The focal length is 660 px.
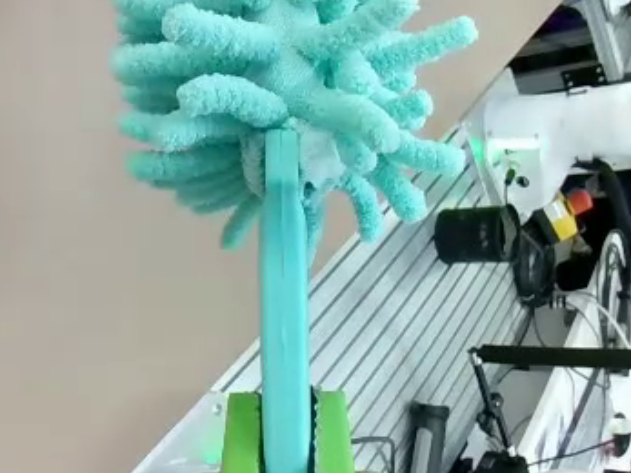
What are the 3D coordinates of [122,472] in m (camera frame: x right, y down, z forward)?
(-0.113, 0.142, 0.367)

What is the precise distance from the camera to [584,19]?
2.047 meters

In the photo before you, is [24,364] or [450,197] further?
[450,197]

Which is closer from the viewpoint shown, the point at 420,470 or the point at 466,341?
the point at 420,470

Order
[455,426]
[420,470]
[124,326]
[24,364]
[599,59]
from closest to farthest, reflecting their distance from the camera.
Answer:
[24,364]
[124,326]
[420,470]
[455,426]
[599,59]

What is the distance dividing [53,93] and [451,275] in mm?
717

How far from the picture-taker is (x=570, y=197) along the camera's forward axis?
114.3 cm

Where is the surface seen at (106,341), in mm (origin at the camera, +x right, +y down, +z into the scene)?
(-120, 60, 364)

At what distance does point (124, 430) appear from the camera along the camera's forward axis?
0.371m

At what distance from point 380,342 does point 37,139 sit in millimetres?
567

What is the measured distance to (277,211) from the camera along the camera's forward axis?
13.3 cm

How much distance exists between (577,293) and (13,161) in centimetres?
109.5

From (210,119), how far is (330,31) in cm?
3.1

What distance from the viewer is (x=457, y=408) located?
3.135 feet

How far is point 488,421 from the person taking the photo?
2.825ft

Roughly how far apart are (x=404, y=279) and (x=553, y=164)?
1.148ft

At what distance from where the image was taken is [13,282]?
0.321 metres

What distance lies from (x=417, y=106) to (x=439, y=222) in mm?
792

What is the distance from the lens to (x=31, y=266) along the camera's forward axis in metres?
0.330

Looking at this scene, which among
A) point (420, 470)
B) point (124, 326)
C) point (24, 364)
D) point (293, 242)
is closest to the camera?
point (293, 242)

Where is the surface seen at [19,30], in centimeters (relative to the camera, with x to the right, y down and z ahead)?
(-16.0, -11.6, 32.5)

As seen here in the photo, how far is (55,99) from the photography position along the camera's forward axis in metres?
0.343

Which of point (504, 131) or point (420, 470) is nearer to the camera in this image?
point (420, 470)
